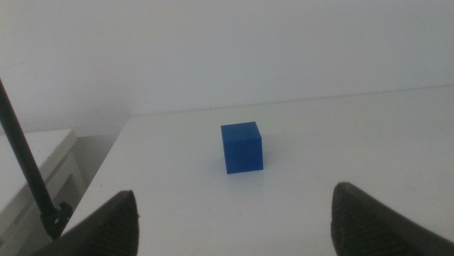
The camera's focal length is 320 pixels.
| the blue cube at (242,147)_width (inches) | 2.0 |
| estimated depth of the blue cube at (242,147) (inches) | 16.5 |
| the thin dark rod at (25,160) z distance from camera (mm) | 408 |
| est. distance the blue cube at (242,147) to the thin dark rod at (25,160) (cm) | 27.4 |
